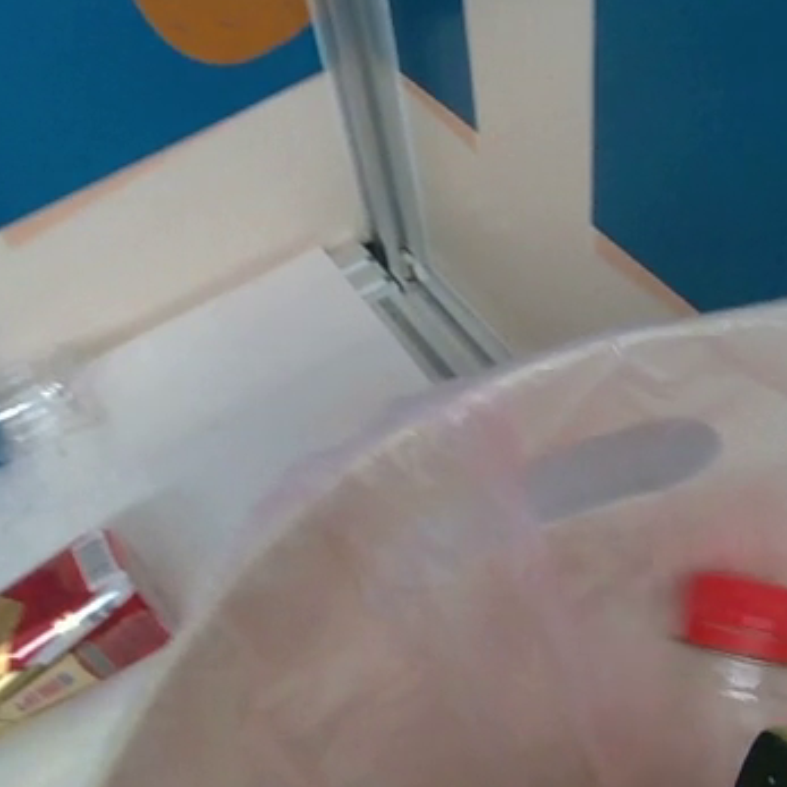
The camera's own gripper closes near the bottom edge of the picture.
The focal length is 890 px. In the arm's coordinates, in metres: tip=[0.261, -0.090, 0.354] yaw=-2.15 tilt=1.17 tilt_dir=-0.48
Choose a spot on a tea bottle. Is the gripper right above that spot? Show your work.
Tea bottle: pixel (21, 652)
Spot straight below the gripper: below the image
Offset right in the image: about -0.216 m
Offset up in the image: about 0.174 m
Image right, in the arm's axes = (cos(yaw), sin(yaw)) = (cos(-2.15), sin(-2.15)) = (-0.547, -0.837)
Image up, in the arm's axes = (-sin(yaw), cos(yaw)) = (0.837, -0.547)
Move = offset right * image right + offset up * image up = -0.216 * (-0.547, -0.837) + 0.174 * (0.837, -0.547) = (0.264, 0.086) m
New position = tip + move = (0.261, -0.090) + (0.264, 0.086) = (0.525, -0.004) m
Distance to move = sqrt(0.264^2 + 0.086^2) = 0.278 m
Lined up (within 0.02 m)? 0.278 >= 0.02, so no
